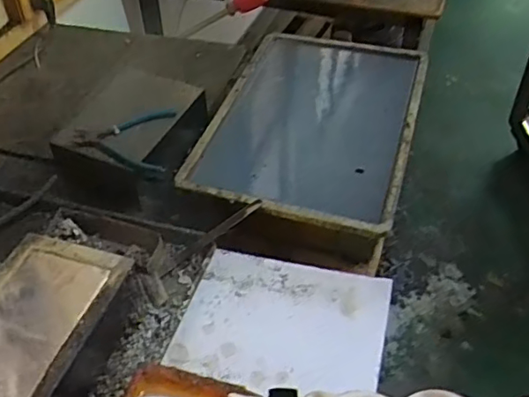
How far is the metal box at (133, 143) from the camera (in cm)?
86.8
